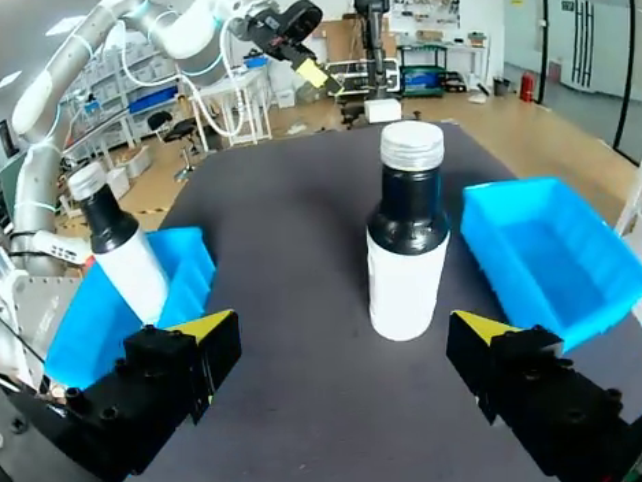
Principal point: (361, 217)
xyz of the bottle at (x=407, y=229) relative to the camera, in cm, axes x right, y down, z forward.

(3.4, 1.0, 19.1)

